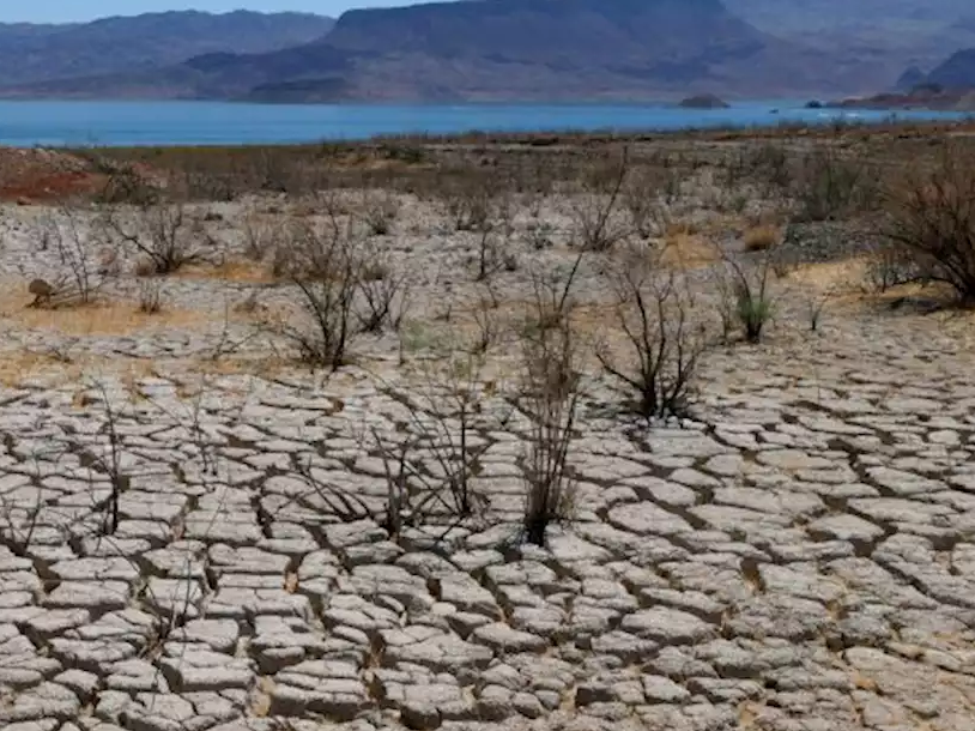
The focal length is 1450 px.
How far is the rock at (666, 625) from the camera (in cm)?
478.1
